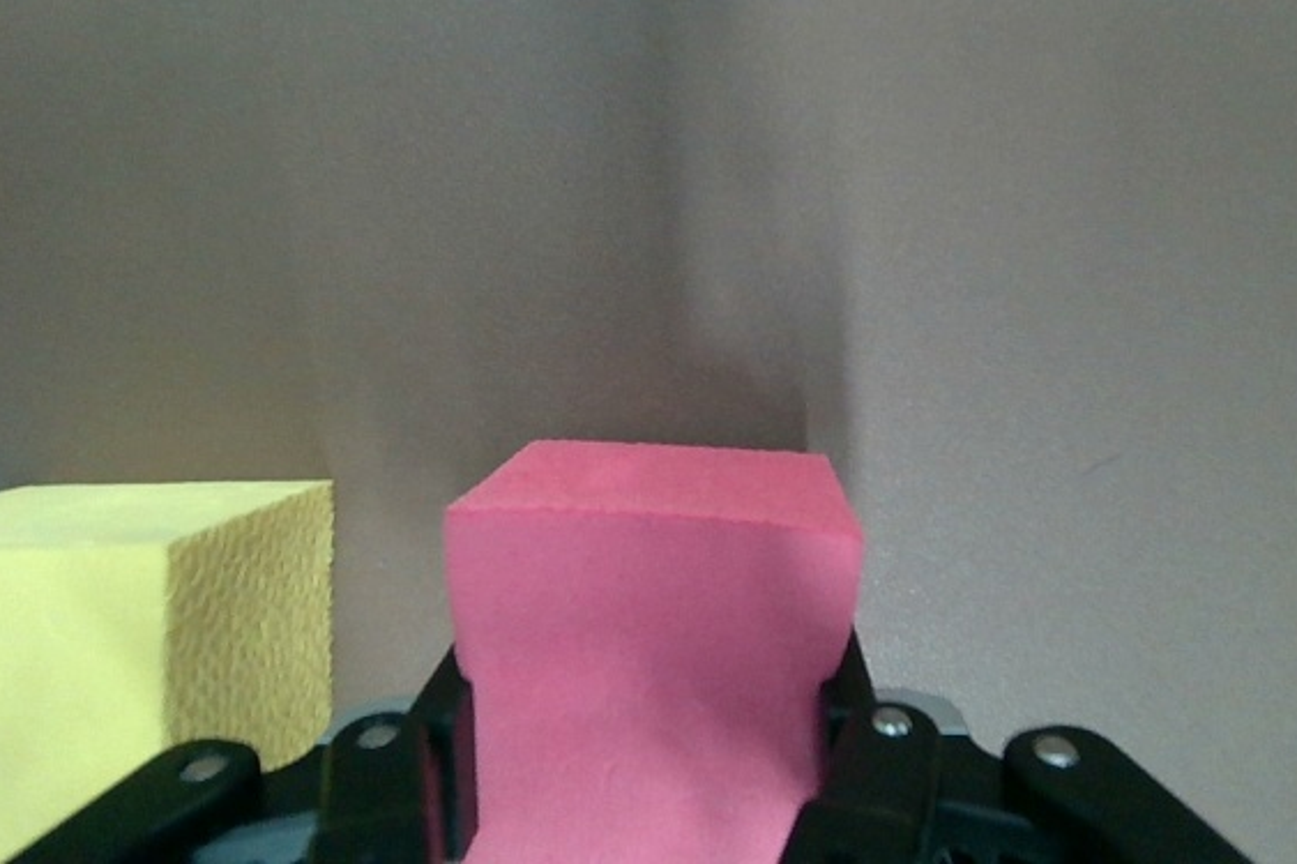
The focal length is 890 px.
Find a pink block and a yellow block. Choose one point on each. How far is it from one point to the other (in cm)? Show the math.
Pink block: at (655, 597), depth ≈ 12.4 cm
Yellow block: at (153, 616), depth ≈ 12.9 cm
Gap across the image ≈ 7.4 cm
Depth gap = 12.9 - 12.4 = 0.5 cm
Straight-line distance = √(gap across the image² + depth gap²) = √(7.4² + 0.5²) = 7.4 cm
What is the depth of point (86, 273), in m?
0.187
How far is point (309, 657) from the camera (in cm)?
17.7
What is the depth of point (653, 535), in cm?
12.2
